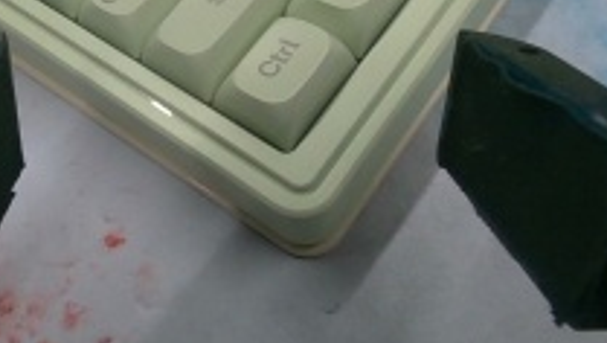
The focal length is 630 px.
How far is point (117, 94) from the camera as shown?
122 mm

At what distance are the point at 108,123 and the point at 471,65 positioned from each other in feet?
0.269

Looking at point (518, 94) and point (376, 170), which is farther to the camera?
point (376, 170)

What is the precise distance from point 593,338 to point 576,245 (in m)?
0.043

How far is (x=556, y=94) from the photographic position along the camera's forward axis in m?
0.086

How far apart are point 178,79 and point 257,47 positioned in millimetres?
17

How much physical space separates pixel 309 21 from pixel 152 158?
0.047 meters

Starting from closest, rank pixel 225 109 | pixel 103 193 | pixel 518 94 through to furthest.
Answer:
pixel 518 94 < pixel 225 109 < pixel 103 193

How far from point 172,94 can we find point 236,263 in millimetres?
37

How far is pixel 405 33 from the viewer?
0.401 ft

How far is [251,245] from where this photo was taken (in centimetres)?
13.1

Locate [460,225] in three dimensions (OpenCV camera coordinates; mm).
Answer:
(29, 10, 130)

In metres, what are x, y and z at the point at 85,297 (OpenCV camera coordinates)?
(-0.046, 0.027, 0.129)

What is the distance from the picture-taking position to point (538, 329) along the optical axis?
0.121m

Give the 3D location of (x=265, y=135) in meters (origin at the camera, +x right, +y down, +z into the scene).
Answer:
(-0.007, -0.007, 0.116)

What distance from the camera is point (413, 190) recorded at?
0.133 metres

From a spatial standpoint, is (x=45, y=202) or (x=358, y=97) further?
(x=45, y=202)

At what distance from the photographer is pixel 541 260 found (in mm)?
91

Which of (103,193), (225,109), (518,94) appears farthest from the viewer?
(103,193)

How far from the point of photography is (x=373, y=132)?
11.7 centimetres

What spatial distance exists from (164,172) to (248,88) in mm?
38

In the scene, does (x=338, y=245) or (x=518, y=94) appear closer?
(x=518, y=94)

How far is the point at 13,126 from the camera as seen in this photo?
9.8cm
